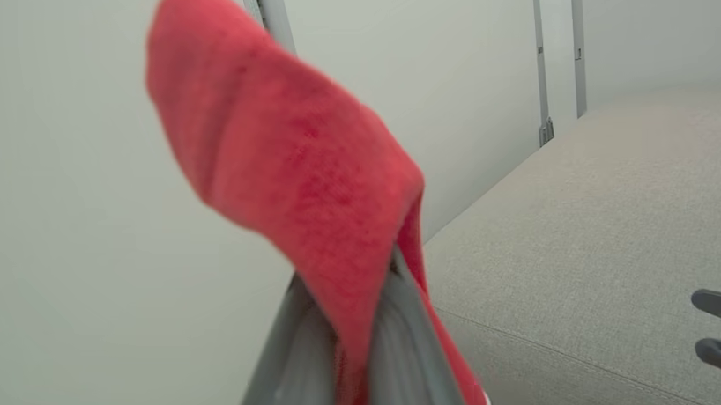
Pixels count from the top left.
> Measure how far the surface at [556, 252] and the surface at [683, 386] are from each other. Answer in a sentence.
It comes to 212 mm.
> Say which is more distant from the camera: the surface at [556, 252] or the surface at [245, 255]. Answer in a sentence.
The surface at [245, 255] is deeper.
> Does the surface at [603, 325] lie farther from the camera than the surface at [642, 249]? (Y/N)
N
